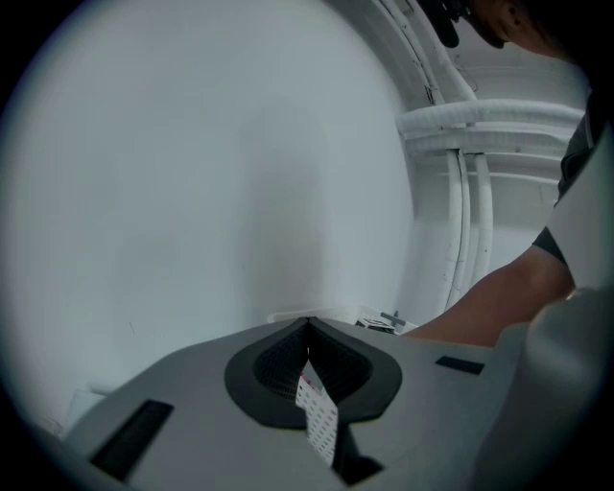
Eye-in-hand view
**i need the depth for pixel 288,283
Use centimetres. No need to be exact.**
33 cm.

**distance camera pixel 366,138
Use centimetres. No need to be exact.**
46 cm.

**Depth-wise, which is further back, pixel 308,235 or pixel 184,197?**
Pixel 308,235.

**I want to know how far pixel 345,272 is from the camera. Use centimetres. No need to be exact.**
47 cm.

